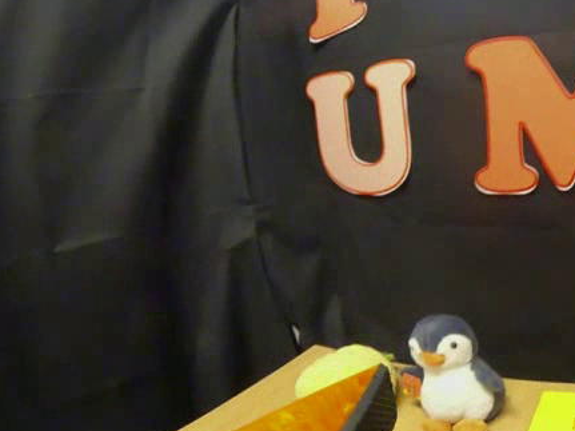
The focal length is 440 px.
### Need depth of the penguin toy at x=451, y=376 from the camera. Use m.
About 0.565 meters from the camera.

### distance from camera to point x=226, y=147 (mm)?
The depth is 1218 millimeters.

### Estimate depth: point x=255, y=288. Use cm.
Depth: 120.6 centimeters.

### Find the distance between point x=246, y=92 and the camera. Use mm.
Roughly 1249 millimeters from the viewpoint.

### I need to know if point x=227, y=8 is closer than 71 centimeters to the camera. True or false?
False

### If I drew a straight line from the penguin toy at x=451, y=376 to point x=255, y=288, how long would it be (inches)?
Estimated: 28.2 inches.

